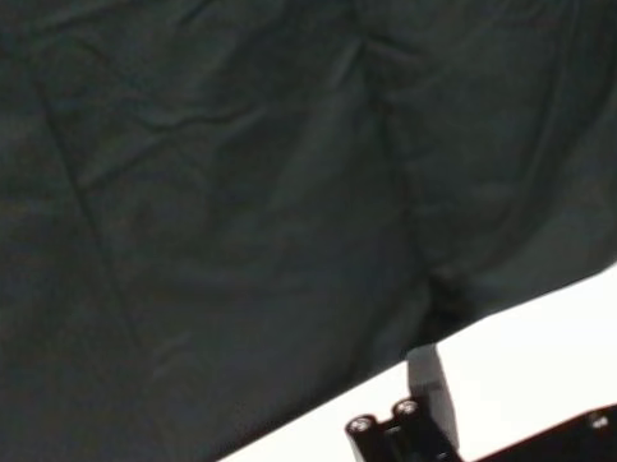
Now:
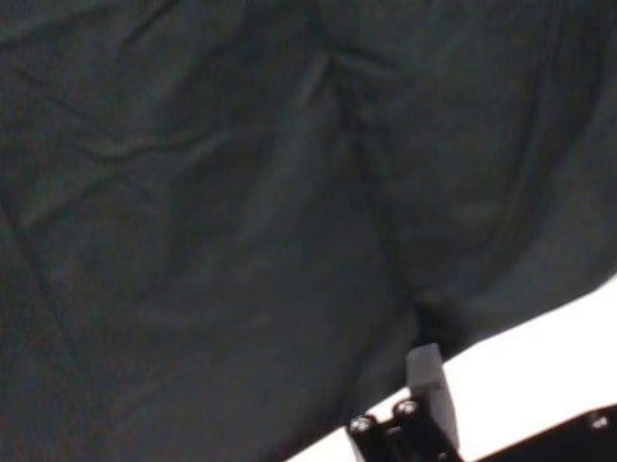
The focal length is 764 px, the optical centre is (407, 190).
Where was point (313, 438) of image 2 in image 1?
[327, 396]
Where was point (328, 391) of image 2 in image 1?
[347, 351]
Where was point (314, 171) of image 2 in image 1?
[343, 148]
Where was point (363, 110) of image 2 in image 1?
[390, 94]
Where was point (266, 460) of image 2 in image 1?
[288, 410]
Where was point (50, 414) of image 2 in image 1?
[98, 354]
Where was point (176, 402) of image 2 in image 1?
[210, 352]
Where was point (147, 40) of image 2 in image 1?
[198, 22]
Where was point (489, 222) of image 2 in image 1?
[503, 204]
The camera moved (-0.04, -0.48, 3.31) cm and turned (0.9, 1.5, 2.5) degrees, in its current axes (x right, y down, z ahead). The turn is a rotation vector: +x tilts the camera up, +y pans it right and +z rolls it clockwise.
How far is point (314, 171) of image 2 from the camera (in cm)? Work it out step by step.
Same point in image 1: (343, 148)
Lens distortion: small
With the camera's turn undone = (343, 148) rotated by (-0.9, -1.5, -2.5) degrees = (321, 163)
Disparity in y = 163 - 171 = -8 px, too small to triangulate
Estimated depth ~ 39.7 cm
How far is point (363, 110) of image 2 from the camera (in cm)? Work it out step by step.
Same point in image 1: (390, 94)
Lens distortion: small
With the camera's turn undone = (390, 94) rotated by (-0.9, -1.5, -2.5) degrees = (366, 107)
Disparity in x = 366 - 363 = 3 px, too small to triangulate
Estimated depth ~ 41.0 cm
